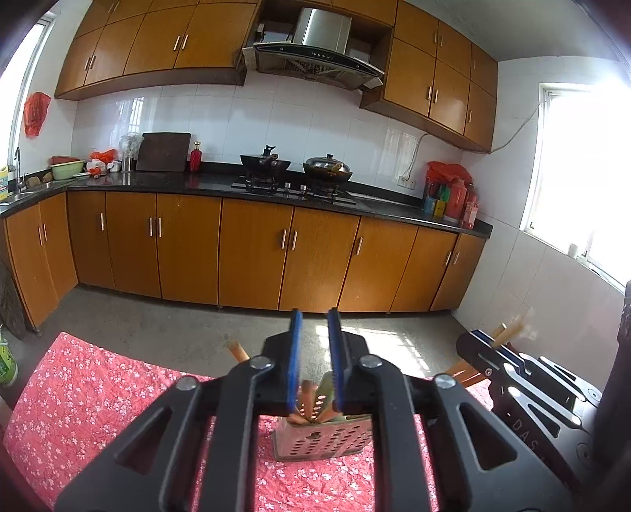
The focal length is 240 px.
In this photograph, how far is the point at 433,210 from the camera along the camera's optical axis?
5.880ft

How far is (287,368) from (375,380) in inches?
1.17

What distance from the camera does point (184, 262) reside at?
123.3 cm

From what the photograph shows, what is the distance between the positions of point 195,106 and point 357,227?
143.2 cm

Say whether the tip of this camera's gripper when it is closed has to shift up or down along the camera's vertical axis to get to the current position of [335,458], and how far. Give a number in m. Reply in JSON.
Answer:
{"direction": "down", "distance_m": 0.248}

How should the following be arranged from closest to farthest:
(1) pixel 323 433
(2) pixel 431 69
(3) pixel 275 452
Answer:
(1) pixel 323 433 < (3) pixel 275 452 < (2) pixel 431 69

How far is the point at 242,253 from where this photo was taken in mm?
1283

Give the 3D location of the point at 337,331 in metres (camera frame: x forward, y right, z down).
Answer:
(0.095, 0.009, 0.030)

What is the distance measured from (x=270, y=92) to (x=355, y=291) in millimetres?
1514

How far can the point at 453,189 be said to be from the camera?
5.335 ft

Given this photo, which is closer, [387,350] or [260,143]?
[387,350]

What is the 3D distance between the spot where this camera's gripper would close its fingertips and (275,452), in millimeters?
260

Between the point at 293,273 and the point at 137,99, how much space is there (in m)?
1.827

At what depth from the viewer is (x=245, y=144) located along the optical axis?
154.3cm

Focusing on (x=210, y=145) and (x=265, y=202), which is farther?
(x=210, y=145)

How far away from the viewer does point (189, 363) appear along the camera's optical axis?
3.288ft

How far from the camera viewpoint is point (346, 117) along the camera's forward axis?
5.217ft

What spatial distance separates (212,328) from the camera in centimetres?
127.2

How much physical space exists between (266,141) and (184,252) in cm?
95.4

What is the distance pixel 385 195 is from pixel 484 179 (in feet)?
3.025

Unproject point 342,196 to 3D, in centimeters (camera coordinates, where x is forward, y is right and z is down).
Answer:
(157.5, 18.9, -40.5)

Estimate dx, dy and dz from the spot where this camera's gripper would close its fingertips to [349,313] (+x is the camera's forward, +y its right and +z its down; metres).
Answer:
(1.558, 0.248, 0.370)

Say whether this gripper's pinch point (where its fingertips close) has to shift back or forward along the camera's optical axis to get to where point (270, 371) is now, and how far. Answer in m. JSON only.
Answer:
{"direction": "back", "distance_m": 0.057}

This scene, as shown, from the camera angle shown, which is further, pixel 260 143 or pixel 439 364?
pixel 260 143

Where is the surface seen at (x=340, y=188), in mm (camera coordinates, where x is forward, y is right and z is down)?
(1801, 199, -529)

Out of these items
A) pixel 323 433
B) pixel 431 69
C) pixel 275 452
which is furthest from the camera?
pixel 431 69

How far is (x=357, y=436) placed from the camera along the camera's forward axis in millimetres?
223
